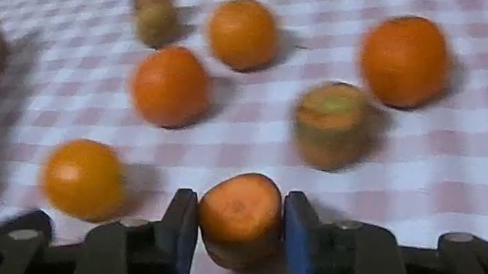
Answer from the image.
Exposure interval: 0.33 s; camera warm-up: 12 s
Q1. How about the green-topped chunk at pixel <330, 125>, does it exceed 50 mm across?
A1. no

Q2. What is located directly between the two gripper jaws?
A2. An orange-topped chunk

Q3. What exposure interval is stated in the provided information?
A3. The stated exposure interval is 0.33 s.

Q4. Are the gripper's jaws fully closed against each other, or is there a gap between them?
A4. There is a gap between the jaws, with an object positioned in it.

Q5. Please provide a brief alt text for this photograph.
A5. A gripper with dark jaws reaches over a checked cloth scattered with round orange items and brownish chunks.

